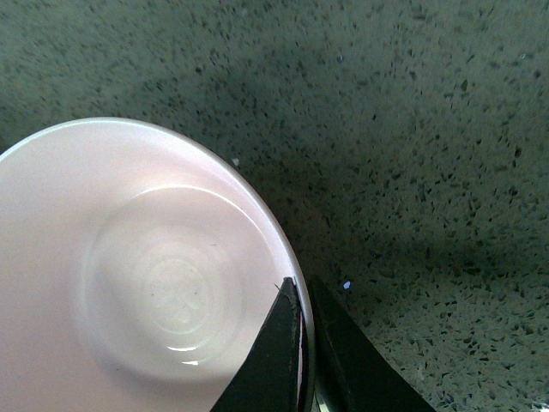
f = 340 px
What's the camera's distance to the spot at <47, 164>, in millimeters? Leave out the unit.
112

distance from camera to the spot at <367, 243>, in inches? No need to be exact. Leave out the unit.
5

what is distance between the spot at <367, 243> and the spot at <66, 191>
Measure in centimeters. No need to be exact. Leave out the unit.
11

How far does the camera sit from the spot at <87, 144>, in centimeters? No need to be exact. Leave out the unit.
11

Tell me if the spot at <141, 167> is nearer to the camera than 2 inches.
no

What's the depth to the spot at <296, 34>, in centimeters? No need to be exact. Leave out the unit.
15

